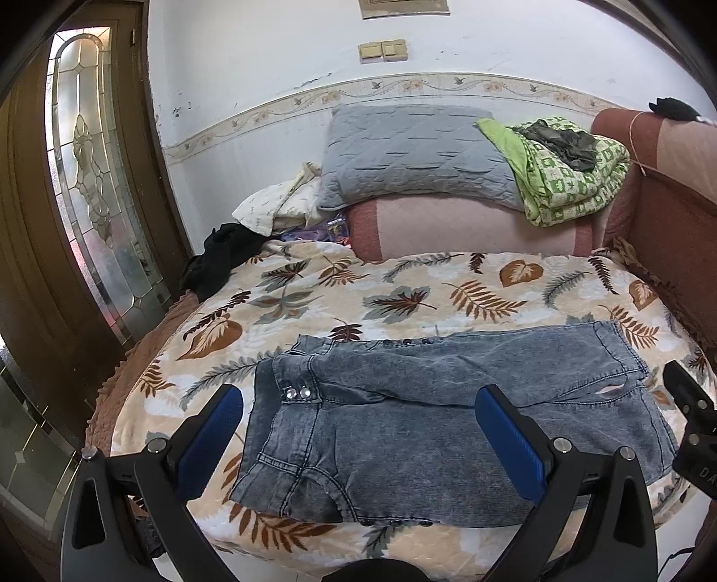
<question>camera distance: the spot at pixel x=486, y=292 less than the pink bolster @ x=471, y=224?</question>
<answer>yes</answer>
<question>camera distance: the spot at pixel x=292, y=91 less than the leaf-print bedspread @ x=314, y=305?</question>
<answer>no</answer>
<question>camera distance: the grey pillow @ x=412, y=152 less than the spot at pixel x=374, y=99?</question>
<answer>yes</answer>
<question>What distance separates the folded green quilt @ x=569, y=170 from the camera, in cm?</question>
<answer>49.5</answer>
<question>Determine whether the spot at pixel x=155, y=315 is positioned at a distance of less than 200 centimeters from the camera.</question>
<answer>yes</answer>
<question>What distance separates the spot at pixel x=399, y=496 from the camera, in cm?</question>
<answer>23.3</answer>
